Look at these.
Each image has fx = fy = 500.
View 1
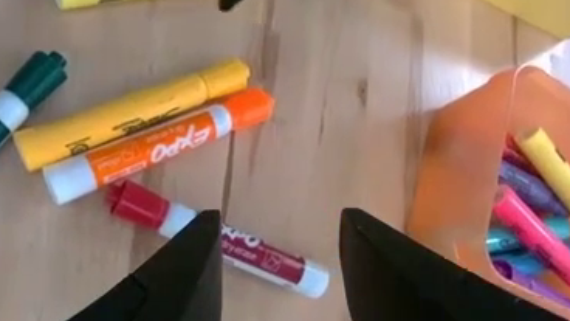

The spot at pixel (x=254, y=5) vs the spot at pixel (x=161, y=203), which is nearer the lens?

The spot at pixel (x=161, y=203).

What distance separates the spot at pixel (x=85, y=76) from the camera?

Approximately 9.3 inches.

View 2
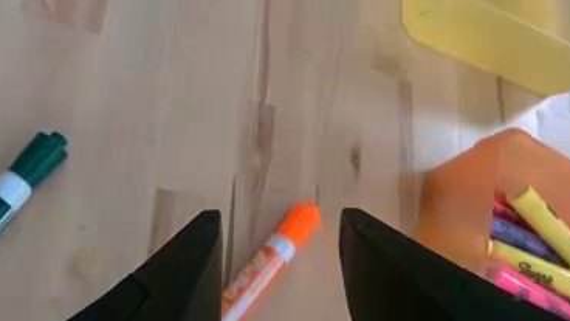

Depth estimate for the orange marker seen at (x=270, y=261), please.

Approximately 11.2 inches.

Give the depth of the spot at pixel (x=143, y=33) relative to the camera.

Approximately 11.1 inches.

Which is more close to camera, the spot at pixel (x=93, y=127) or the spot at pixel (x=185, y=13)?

The spot at pixel (x=93, y=127).

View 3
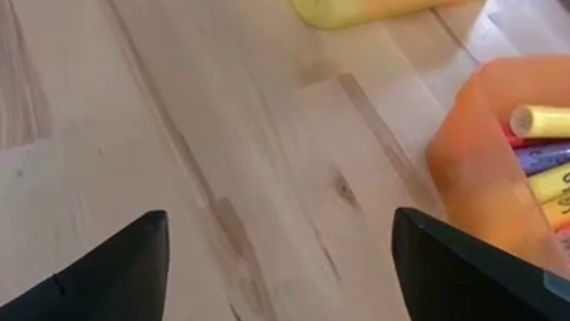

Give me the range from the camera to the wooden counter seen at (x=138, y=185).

Approximately 9.8 inches.

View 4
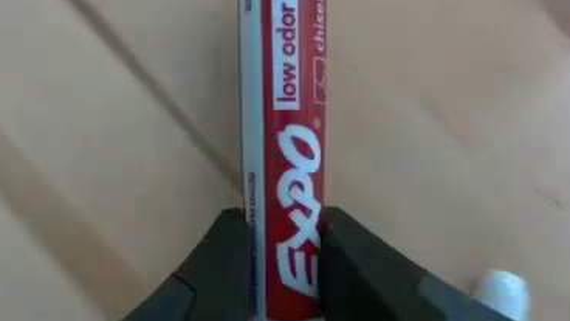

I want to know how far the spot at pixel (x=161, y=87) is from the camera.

Approximately 4.6 inches.

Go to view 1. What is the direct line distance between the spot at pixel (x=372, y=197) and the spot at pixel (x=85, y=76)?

Approximately 7.0 inches.

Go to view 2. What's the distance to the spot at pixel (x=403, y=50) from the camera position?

Approximately 15.0 inches.

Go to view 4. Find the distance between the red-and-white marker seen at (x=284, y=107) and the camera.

Approximately 3.6 inches.

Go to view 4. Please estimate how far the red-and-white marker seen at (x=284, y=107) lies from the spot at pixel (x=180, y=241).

Approximately 1.7 inches.

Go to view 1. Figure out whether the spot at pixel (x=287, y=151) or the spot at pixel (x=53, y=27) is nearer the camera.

The spot at pixel (x=53, y=27).

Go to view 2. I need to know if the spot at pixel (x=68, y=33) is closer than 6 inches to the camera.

Nope.

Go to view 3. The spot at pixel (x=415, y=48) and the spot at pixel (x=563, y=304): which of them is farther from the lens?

The spot at pixel (x=415, y=48).

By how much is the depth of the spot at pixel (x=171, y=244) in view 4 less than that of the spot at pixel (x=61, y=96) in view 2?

5.4 inches.

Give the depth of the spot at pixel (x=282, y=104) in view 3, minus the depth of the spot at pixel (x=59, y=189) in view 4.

7.1 inches.

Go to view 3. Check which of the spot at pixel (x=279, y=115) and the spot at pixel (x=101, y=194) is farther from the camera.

The spot at pixel (x=279, y=115).

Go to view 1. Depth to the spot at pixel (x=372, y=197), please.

Approximately 12.2 inches.

